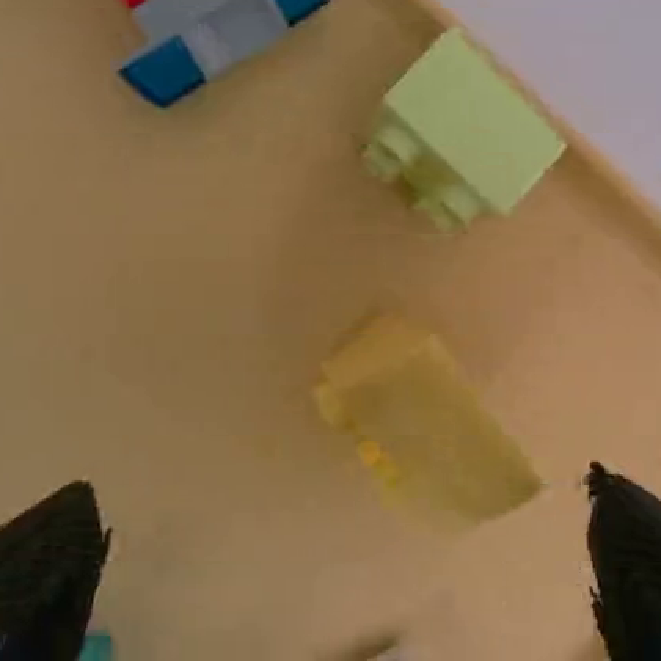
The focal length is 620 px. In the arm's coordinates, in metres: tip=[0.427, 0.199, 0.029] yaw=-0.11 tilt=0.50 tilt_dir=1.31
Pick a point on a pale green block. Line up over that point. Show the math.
Pale green block: pixel (467, 115)
Where the gripper would land: (328, 443)
Error right in the picture ≈ 0.025 m
Error up in the picture ≈ 0.067 m
Picture right, in the arm's axes = (cos(yaw), sin(yaw)) = (cos(-0.11), sin(-0.11)) = (0.994, -0.110)
Picture up, in the arm's axes = (-sin(yaw), cos(yaw)) = (0.110, 0.994)
Move = error right · picture right + error up · picture up = 0.025 · (0.994, -0.110) + 0.067 · (0.110, 0.994) = (0.032, 0.064) m
Goal = tip + move = (0.427, 0.199) + (0.032, 0.064) = (0.459, 0.263) m
Length of the move = √(0.032² + 0.064²) = 0.072 m
Already lined up (within 0.02 m)? 0.072 ≥ 0.02, so no
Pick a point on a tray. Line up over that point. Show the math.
Tray: pixel (94, 284)
Where the gripper would land: (328, 443)
Error right in the picture ≈ -0.053 m
Error up in the picture ≈ 0.037 m
Picture right, in the arm's axes = (cos(yaw), sin(yaw)) = (cos(-0.11), sin(-0.11)) = (0.994, -0.110)
Picture up, in the arm's axes = (-sin(yaw), cos(yaw)) = (0.110, 0.994)
Move = error right · picture right + error up · picture up = -0.053 · (0.994, -0.110) + 0.037 · (0.110, 0.994) = (-0.049, 0.043) m
Goal = tip + move = (0.427, 0.199) + (-0.049, 0.043) = (0.378, 0.242) m
Length of the move = √((-0.049)² + 0.043²) = 0.065 m
Already lined up (within 0.02 m)? 0.065 ≥ 0.02, so no
